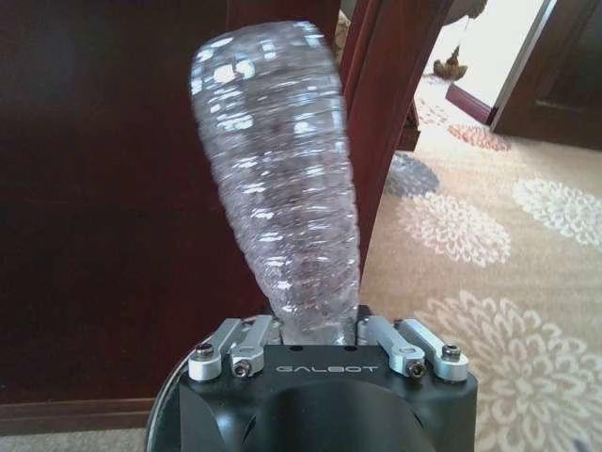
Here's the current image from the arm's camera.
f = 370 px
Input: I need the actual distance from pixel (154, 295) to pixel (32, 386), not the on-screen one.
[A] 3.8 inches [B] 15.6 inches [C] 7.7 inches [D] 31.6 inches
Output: C
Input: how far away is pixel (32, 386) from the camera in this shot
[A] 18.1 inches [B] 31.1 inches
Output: A
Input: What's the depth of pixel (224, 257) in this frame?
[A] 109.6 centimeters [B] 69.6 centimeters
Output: B
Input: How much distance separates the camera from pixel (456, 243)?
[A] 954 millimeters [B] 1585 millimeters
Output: A
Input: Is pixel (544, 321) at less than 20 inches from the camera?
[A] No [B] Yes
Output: A
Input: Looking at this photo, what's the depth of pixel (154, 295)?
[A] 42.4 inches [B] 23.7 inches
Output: B
